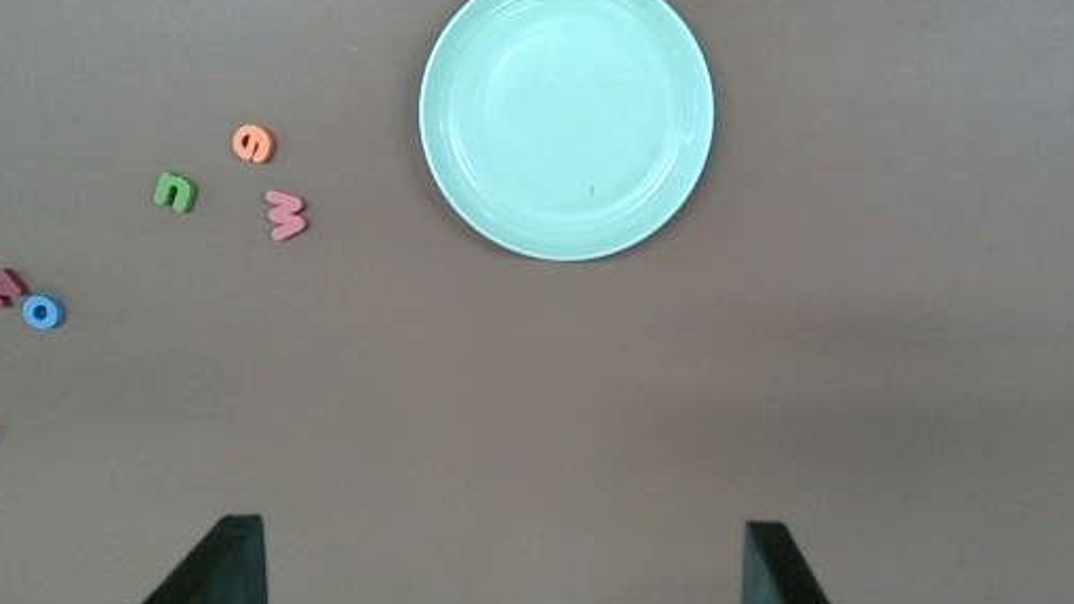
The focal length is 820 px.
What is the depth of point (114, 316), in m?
0.598
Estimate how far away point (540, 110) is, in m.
0.570
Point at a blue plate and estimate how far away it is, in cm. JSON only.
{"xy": [567, 102], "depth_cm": 57.0}
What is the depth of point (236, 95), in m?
0.571
